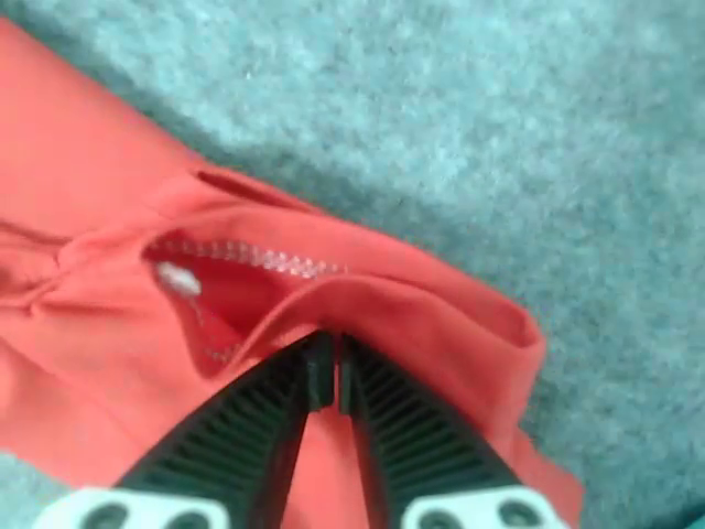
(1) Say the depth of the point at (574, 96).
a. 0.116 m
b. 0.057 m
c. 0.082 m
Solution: a
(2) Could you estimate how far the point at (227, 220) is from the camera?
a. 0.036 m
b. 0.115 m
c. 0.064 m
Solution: b
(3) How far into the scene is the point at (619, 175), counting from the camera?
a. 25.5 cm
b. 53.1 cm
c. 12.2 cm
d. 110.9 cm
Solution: c
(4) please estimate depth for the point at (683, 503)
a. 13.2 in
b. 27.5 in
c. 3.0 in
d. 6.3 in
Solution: d
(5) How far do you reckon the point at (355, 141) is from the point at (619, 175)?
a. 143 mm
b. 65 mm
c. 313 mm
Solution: b
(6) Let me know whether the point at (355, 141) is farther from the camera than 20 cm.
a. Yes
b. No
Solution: b
